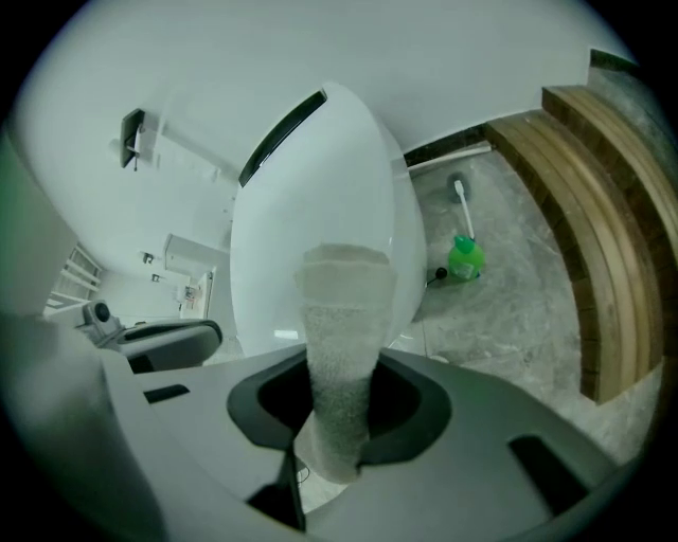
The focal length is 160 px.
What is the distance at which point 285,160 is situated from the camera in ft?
0.807

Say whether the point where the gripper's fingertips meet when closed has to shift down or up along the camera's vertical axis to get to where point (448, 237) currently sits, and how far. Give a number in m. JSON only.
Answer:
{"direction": "up", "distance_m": 0.166}

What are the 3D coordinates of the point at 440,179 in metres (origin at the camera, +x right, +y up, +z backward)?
(0.419, 0.380, -0.565)

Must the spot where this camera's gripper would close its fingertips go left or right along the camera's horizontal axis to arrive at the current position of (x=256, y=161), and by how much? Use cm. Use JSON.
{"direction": "left", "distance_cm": 19.2}

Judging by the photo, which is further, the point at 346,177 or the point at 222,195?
the point at 222,195

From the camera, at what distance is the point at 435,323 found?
18.73 inches

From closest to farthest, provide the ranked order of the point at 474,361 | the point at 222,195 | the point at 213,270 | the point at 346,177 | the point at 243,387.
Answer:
the point at 243,387
the point at 346,177
the point at 474,361
the point at 222,195
the point at 213,270

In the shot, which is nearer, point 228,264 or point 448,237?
point 448,237

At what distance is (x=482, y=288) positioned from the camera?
1.356ft

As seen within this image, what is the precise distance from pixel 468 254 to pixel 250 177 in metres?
0.541

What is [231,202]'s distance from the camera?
784 mm

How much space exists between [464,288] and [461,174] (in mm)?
472

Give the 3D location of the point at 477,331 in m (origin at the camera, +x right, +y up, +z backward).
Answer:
(0.422, -0.197, -0.390)

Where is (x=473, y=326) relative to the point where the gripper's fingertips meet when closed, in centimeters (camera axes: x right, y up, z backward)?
(42.0, -12.9, -29.7)

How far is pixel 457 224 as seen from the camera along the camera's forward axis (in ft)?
1.651

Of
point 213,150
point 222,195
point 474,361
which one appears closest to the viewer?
point 474,361

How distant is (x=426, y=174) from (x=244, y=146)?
79.0 centimetres

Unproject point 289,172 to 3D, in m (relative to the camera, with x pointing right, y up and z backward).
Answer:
(-0.085, 0.158, -0.231)

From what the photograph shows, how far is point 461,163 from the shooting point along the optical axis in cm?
51.8

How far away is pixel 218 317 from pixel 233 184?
0.735 meters

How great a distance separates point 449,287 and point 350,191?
0.500 metres

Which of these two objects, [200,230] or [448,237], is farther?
[200,230]

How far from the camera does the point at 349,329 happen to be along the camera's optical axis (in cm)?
6.8

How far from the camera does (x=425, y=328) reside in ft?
1.614

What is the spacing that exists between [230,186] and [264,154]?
585mm

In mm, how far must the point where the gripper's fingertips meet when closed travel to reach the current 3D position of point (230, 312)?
1015

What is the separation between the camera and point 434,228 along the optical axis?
0.550 m
